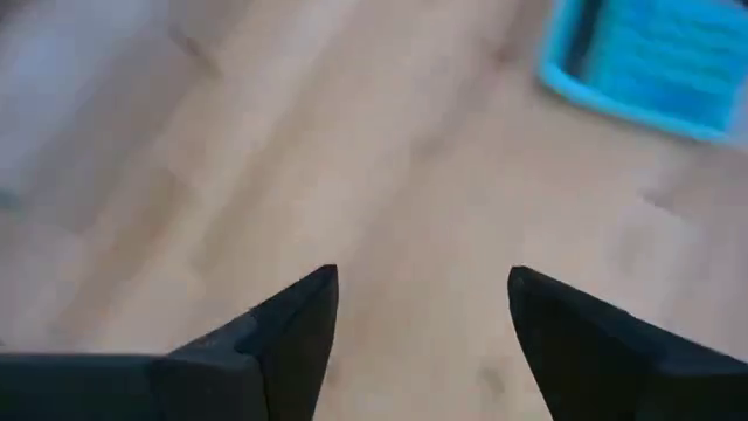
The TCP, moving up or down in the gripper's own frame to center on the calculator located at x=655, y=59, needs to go 70mm up.
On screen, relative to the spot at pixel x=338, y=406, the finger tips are higher.
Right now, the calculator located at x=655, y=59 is 317mm from the gripper tips.
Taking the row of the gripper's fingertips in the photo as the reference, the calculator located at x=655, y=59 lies above it.
